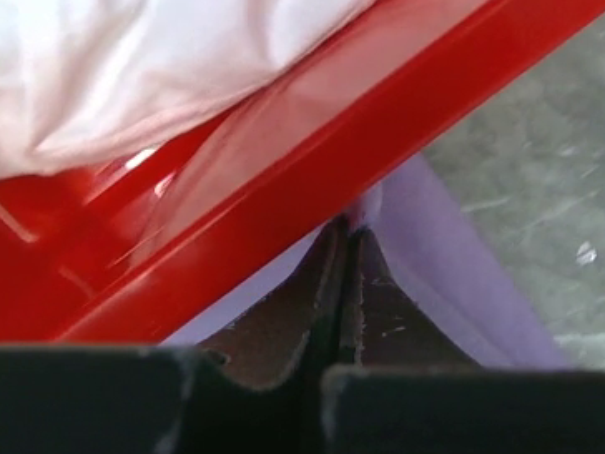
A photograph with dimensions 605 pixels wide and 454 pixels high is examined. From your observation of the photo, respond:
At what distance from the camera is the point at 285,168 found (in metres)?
0.11

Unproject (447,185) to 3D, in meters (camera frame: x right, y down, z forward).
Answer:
(0.044, -0.012, 0.193)

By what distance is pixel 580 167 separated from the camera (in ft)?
0.63

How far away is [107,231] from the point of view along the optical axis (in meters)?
0.19

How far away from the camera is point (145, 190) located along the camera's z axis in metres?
0.19

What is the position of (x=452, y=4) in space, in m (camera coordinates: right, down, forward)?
(0.033, -0.049, 0.138)

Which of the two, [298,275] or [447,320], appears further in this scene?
[447,320]

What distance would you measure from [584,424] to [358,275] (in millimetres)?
82

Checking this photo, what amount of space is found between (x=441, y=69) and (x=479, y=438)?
0.08m

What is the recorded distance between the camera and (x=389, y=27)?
14.9 centimetres

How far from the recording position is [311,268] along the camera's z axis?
0.380ft

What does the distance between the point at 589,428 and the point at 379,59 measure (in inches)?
4.70

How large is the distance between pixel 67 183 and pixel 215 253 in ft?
0.29

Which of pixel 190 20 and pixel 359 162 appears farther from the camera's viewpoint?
pixel 190 20

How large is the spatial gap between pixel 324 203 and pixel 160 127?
73mm

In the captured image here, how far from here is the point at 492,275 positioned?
0.20 meters

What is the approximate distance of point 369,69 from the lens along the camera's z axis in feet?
0.46

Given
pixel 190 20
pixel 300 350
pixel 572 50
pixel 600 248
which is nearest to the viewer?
pixel 300 350

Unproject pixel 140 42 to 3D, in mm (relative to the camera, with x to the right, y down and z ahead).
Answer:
(-40, -46, 162)

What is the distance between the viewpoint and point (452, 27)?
0.10 metres

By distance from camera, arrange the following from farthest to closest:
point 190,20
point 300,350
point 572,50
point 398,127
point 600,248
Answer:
1. point 600,248
2. point 572,50
3. point 190,20
4. point 398,127
5. point 300,350

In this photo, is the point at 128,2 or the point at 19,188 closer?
the point at 128,2
